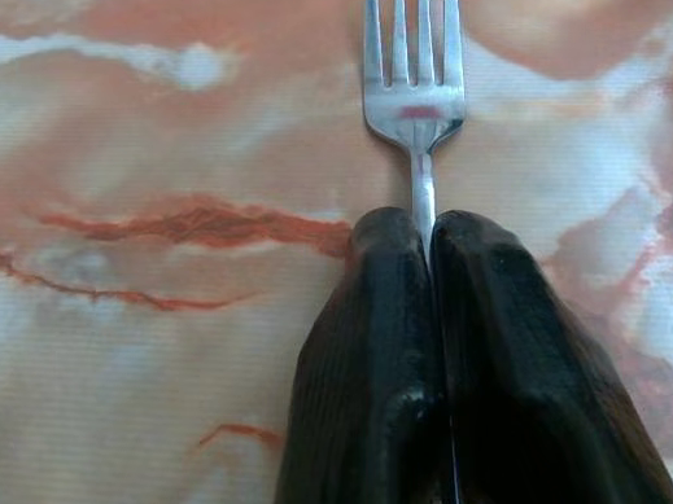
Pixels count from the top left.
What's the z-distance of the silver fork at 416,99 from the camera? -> The depth is 5.2 in.
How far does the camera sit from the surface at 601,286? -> I'd say 3.9 in.
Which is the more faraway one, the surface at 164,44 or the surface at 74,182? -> The surface at 164,44 is the farther one.
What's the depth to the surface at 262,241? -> Estimated at 4.4 in.
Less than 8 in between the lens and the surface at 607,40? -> Yes
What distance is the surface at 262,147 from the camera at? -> Around 4.8 in.
